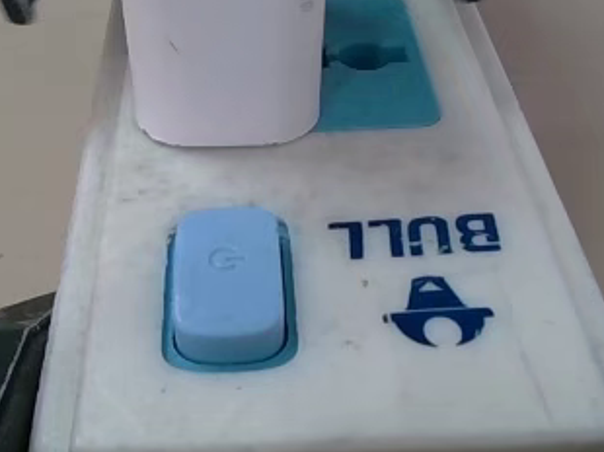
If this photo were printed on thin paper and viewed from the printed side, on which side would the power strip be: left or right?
Right.
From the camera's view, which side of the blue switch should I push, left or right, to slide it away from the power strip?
Right.
